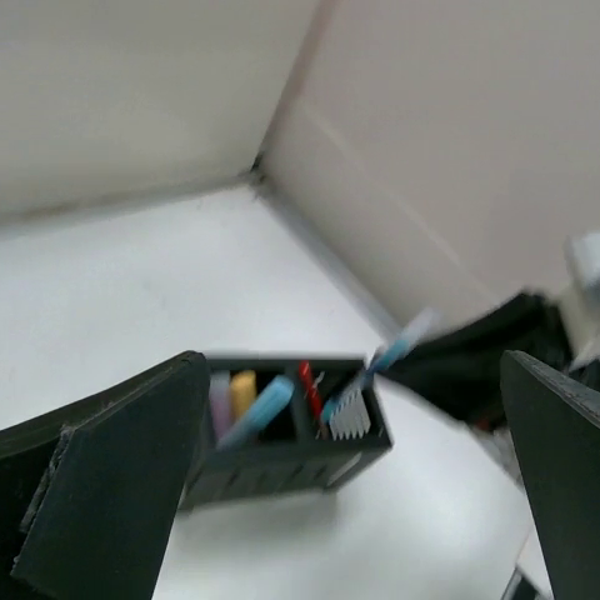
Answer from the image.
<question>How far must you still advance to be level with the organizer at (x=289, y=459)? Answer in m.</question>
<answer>Around 0.086 m forward.</answer>
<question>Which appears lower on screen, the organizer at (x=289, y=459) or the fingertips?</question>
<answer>In the photo, the organizer at (x=289, y=459) appears lower than the fingertips.</answer>
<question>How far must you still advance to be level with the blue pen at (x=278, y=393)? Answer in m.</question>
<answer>Around 0.138 m forward.</answer>
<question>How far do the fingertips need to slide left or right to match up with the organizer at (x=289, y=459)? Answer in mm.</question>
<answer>67 mm left.</answer>
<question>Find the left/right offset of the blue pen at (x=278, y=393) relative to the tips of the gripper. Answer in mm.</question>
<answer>Probably 79 mm left.</answer>
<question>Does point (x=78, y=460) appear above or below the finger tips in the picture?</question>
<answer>Point (x=78, y=460) appears below the finger tips in the picture.</answer>
